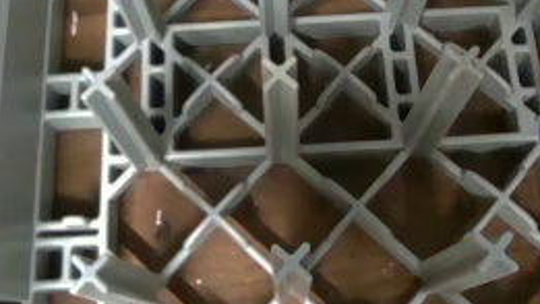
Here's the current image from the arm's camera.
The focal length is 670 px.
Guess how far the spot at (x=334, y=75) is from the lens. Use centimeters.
27.0 cm.
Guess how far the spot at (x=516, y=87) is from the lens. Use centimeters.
26.8 cm.
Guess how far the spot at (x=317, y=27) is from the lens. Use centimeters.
27.7 cm.
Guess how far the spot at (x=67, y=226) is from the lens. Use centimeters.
25.6 cm.
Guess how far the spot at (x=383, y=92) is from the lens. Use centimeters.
27.1 cm.
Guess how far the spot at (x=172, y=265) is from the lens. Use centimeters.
25.9 cm.
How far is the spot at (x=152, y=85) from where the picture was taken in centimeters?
27.3 cm.
